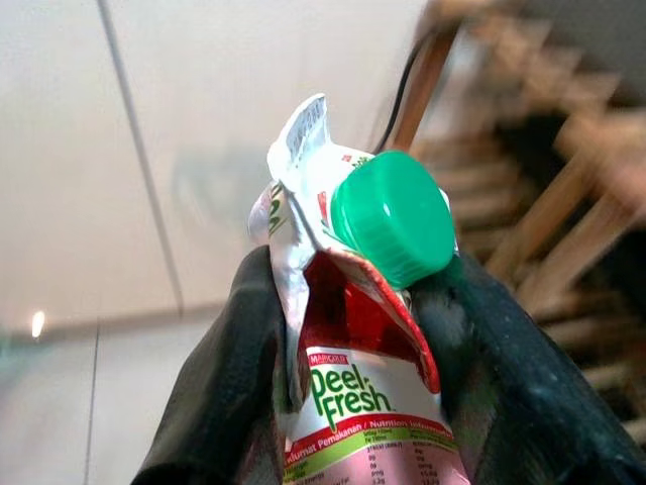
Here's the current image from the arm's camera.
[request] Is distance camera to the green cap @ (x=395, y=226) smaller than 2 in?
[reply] Nope.
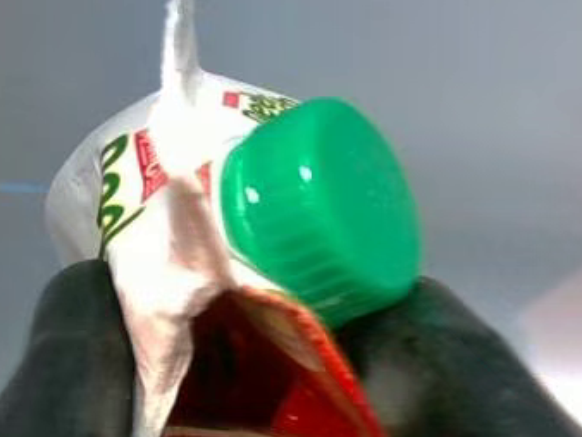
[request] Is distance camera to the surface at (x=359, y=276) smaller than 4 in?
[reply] Yep.
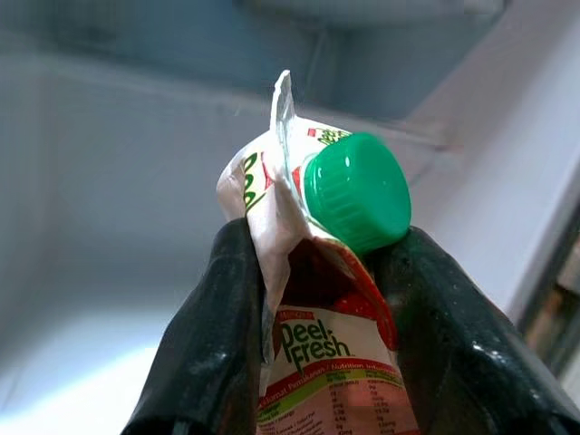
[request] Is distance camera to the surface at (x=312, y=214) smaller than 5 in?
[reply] Yep.
